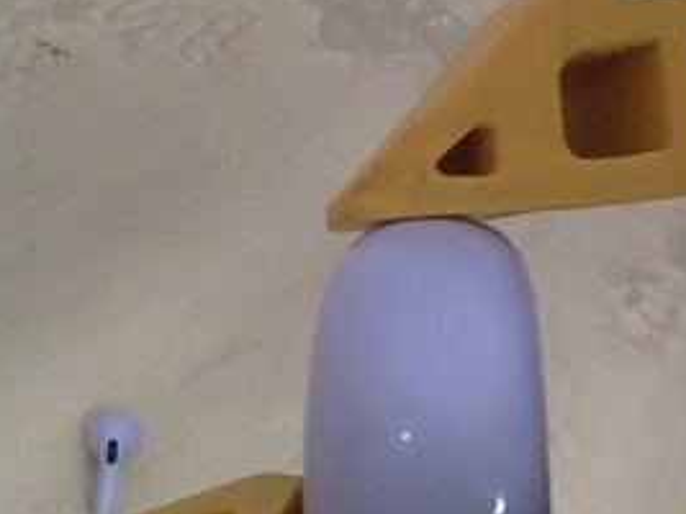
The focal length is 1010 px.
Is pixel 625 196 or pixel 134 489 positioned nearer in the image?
pixel 625 196

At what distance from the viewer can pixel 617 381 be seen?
0.47 m

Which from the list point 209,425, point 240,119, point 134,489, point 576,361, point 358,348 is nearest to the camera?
point 358,348

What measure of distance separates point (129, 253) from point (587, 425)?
213 mm

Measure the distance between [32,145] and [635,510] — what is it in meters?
0.29

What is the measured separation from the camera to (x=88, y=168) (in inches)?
15.34

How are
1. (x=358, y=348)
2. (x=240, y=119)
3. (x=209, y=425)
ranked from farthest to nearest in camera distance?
(x=240, y=119)
(x=209, y=425)
(x=358, y=348)

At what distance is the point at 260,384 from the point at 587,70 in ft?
0.97

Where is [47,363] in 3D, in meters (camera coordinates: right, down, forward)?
(-0.094, 0.033, 0.348)

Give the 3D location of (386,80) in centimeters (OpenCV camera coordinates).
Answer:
(2.2, -8.8, 49.6)

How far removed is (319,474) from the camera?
0.08 meters

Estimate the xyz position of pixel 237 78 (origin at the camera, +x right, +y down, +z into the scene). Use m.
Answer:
(-0.046, -0.079, 0.449)

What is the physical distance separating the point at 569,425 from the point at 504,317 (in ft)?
1.24

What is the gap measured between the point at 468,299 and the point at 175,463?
0.928ft

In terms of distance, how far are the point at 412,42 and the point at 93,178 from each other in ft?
0.67

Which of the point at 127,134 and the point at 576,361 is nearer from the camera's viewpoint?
the point at 127,134

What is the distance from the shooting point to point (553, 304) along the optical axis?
18.85 inches

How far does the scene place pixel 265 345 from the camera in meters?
0.39

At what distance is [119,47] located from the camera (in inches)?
16.68

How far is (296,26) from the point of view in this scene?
0.48m

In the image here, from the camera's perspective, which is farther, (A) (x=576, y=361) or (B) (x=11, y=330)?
(A) (x=576, y=361)

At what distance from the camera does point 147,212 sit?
39.3 centimetres

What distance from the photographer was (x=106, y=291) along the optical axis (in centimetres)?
37.0
